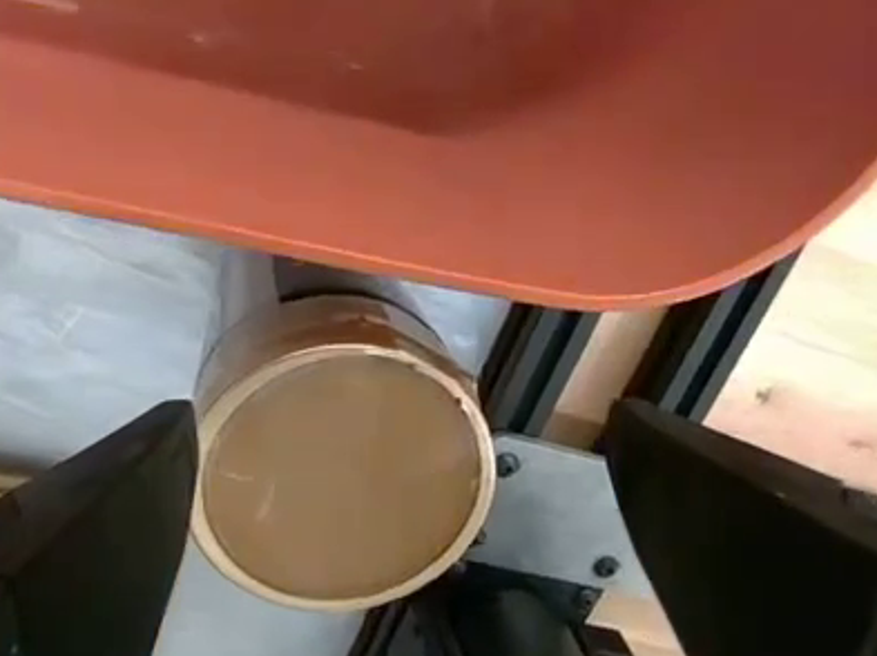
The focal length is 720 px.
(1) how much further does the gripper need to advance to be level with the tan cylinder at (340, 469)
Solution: Around 21 millimetres forward.
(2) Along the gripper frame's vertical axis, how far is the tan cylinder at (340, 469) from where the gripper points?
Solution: Go 21 millimetres down.
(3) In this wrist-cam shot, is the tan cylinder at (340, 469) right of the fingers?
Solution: No
